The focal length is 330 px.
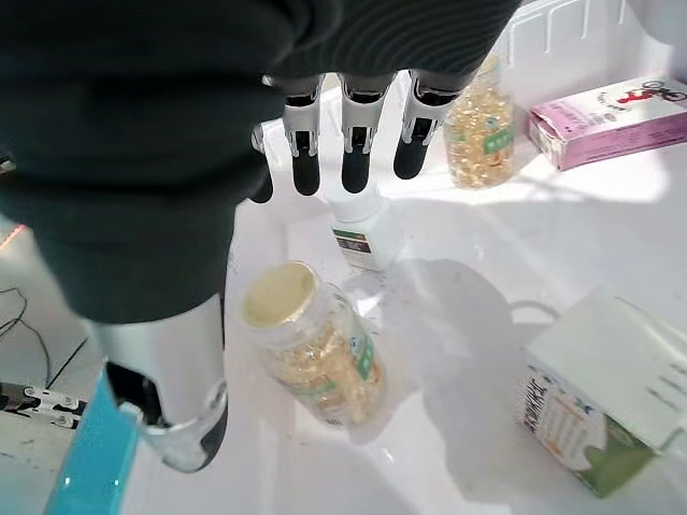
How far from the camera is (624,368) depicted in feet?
0.340

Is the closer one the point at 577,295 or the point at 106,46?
the point at 106,46

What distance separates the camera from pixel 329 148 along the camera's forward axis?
0.325 meters

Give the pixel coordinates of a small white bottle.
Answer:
(362, 229)

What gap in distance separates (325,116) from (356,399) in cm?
25.0

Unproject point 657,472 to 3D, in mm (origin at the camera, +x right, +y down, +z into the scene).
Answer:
(130, 89, 136)

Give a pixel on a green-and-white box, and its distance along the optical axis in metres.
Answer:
(602, 397), 0.101 metres

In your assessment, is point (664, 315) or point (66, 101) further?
point (664, 315)

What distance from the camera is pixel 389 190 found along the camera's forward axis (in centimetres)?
32.5

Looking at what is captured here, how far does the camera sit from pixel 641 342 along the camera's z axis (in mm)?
107

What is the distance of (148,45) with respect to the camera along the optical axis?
1.67 inches

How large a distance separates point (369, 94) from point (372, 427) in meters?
0.167

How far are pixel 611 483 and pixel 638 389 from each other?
0.047 m

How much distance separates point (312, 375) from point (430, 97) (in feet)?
0.428

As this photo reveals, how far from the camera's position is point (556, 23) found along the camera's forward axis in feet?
0.932

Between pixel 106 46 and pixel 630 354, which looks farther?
pixel 630 354

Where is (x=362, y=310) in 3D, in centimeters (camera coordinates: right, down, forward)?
(1.4, 3.9, 24.1)

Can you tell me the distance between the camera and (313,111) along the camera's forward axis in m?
0.136

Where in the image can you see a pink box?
[612, 123]

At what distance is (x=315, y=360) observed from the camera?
0.516 ft
